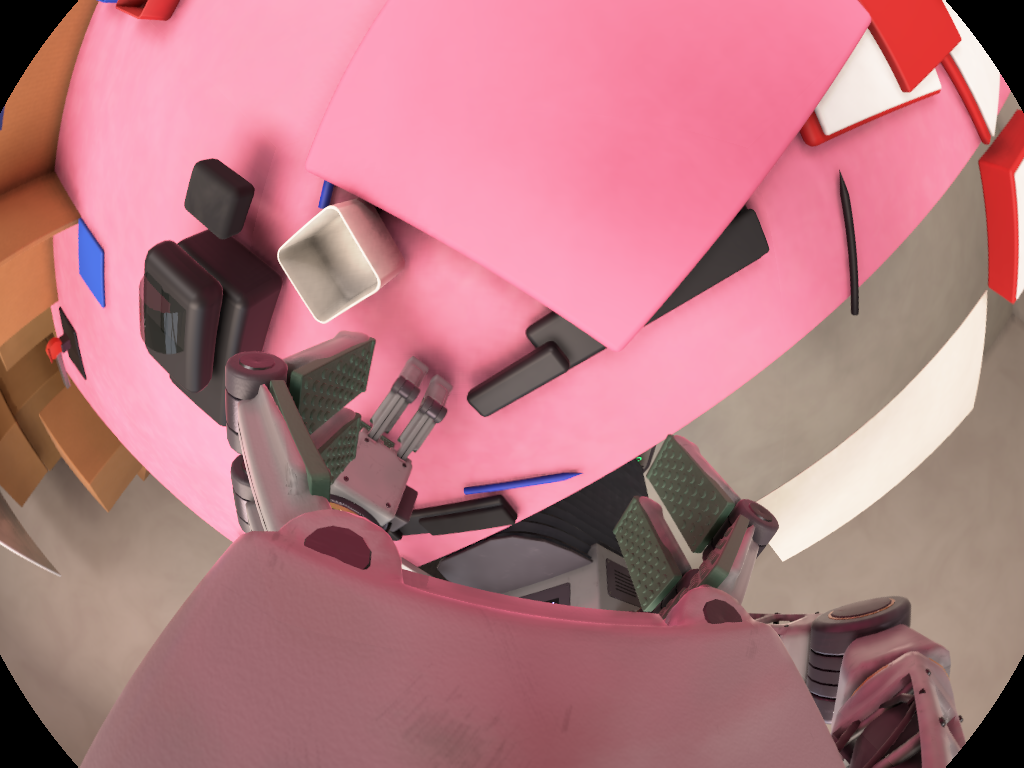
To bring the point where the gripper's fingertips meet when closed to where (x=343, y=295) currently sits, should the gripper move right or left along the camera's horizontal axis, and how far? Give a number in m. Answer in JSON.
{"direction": "left", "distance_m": 0.155}

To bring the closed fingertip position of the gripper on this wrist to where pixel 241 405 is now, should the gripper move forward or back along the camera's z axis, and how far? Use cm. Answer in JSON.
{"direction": "back", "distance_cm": 6.8}

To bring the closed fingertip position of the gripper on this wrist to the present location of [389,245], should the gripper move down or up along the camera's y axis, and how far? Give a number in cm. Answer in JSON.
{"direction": "up", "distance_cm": 13.5}

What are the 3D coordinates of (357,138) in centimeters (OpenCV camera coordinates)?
(-11.1, -17.7, 19.1)

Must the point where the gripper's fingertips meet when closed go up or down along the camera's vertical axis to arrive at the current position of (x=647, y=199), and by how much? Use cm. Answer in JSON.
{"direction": "up", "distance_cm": 14.4}

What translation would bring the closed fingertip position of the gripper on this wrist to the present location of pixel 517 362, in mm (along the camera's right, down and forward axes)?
(6, -43, 173)

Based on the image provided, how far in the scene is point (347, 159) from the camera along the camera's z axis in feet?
0.656

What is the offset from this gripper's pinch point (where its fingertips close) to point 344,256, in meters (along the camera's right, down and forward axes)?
(-0.148, -0.138, 0.146)

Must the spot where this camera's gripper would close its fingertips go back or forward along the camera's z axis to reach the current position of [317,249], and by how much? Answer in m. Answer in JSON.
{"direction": "forward", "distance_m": 0.140}

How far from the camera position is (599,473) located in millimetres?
400

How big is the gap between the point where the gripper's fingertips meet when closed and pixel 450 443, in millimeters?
279

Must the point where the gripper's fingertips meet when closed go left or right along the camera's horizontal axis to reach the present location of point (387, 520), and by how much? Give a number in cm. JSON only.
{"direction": "left", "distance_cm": 9.3}

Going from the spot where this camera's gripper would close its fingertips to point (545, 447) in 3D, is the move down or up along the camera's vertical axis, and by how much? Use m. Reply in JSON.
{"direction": "down", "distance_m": 0.047}

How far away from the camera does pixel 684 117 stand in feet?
0.518

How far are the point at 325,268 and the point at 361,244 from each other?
86 mm

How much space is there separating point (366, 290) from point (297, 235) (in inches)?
3.19

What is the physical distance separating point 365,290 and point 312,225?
0.265 ft

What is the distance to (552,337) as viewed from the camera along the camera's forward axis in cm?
29.0

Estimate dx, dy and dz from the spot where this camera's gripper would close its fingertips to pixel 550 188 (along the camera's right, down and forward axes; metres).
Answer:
(0.026, -0.151, 0.074)

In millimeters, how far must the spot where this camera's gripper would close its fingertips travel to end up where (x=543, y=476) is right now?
294
